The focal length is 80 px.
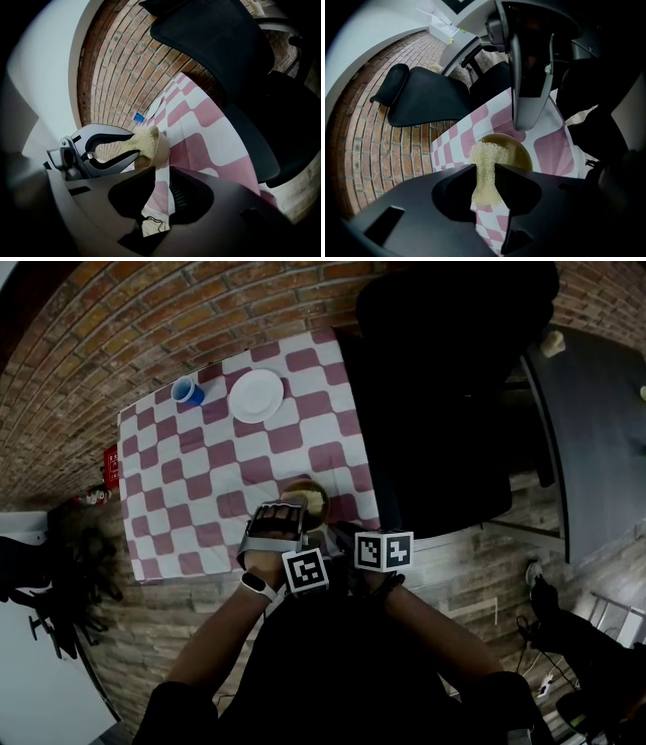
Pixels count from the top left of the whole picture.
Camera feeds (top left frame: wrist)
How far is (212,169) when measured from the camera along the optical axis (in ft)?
0.28

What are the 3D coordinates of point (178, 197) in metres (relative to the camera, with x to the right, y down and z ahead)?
(0.020, 0.082, 0.075)

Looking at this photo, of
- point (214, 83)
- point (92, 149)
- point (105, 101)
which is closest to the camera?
point (92, 149)

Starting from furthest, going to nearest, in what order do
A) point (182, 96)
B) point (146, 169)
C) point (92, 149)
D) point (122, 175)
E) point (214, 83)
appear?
point (214, 83)
point (182, 96)
point (92, 149)
point (146, 169)
point (122, 175)

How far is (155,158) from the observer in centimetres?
13.6

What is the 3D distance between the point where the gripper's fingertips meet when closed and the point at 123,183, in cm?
6.1

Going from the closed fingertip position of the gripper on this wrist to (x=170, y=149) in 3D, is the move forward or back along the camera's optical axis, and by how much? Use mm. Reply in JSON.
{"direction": "forward", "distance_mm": 67}

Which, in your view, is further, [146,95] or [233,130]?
[146,95]

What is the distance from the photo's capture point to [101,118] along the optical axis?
739 mm

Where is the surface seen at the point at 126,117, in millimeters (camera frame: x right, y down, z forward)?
(-365, -137, 721)

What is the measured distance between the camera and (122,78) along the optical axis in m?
0.45

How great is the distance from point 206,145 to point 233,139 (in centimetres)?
4.0

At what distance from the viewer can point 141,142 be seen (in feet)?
0.48

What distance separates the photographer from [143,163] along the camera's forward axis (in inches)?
6.35

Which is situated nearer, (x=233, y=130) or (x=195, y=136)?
(x=233, y=130)

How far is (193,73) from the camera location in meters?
0.41

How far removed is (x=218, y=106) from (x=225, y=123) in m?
0.67

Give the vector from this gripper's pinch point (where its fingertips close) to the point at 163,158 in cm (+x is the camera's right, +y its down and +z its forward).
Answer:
(0.8, 0.4, 4.4)

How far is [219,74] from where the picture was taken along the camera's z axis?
0.23 meters

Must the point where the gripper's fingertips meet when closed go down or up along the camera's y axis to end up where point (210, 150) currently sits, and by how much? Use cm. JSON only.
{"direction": "up", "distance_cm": 2.4}

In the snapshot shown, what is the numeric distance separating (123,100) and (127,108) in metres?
0.08

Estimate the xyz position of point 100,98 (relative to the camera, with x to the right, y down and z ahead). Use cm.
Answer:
(-56.9, -29.5, 55.3)

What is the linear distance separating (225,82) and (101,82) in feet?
2.64

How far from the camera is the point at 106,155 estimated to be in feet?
5.59

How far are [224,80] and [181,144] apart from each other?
34.9 centimetres

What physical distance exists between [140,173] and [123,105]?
0.69 m
